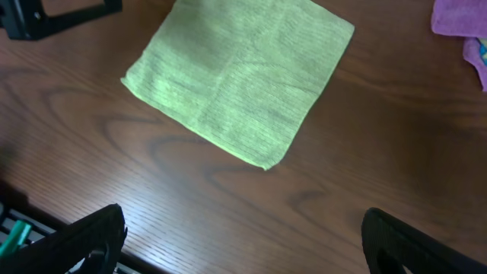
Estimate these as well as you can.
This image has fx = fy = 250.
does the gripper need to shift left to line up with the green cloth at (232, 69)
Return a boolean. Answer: true
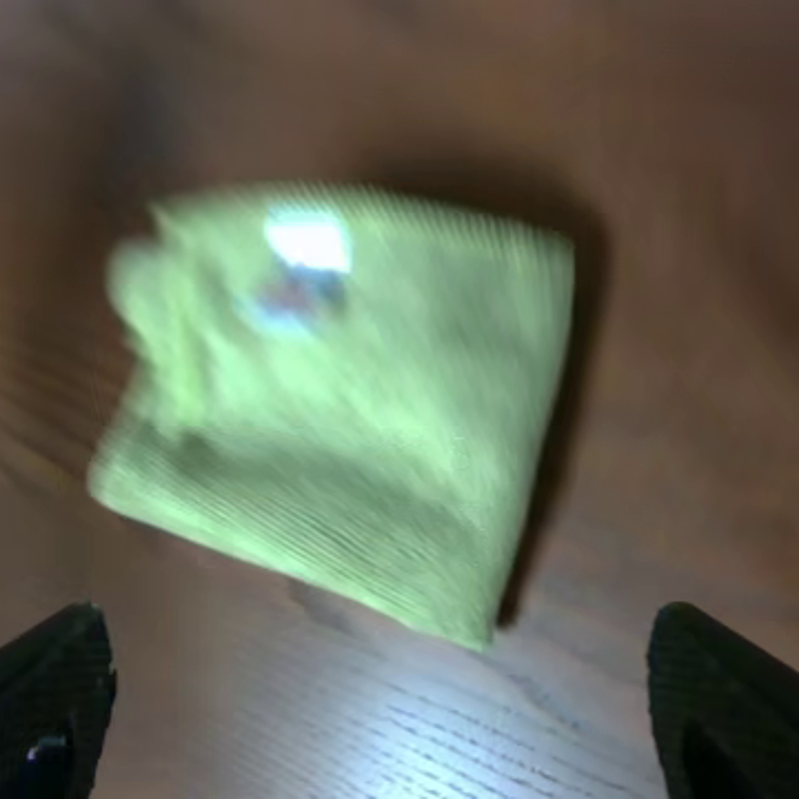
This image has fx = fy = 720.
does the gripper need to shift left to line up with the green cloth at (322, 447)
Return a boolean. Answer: true
